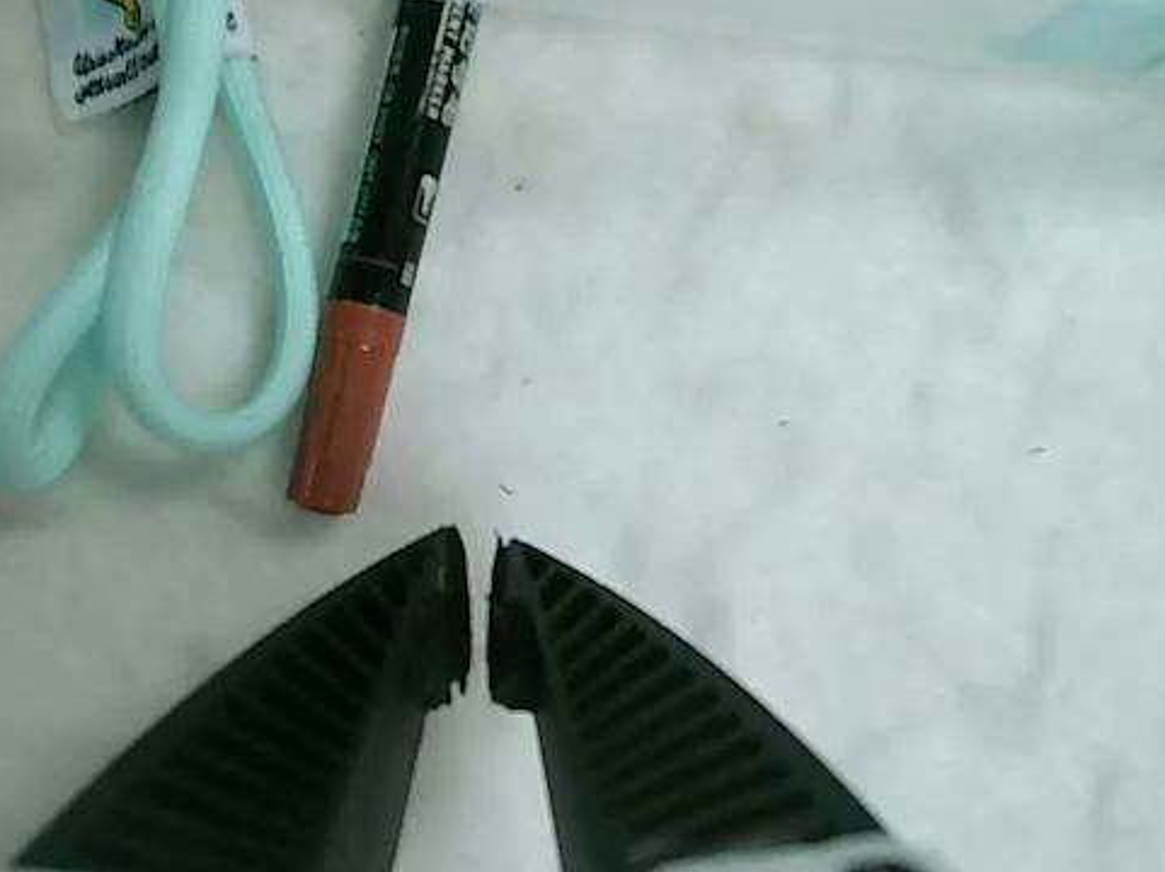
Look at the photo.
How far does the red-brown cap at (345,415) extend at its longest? 2.9 cm
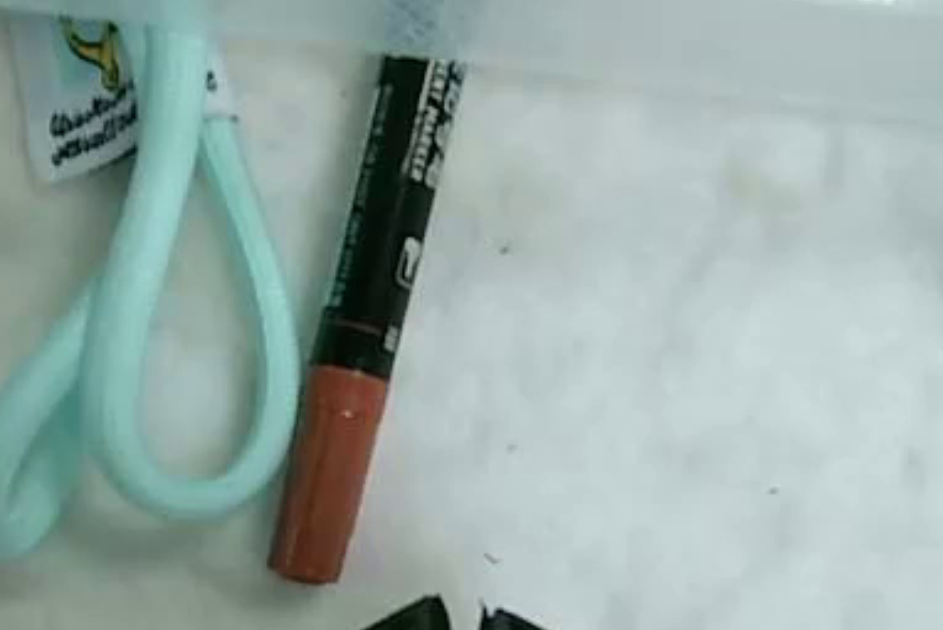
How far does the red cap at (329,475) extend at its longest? 2.9 cm
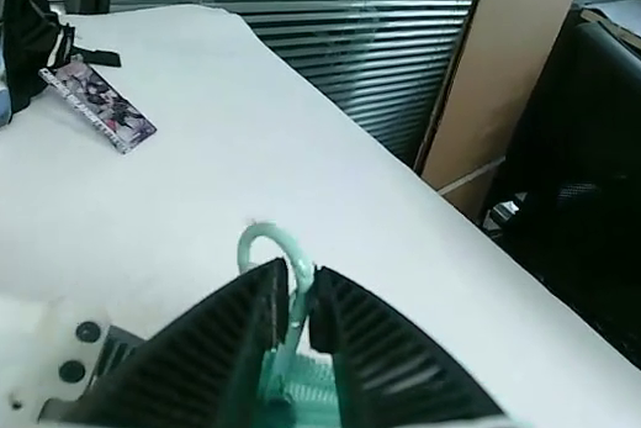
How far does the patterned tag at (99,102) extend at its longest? 10.3 cm
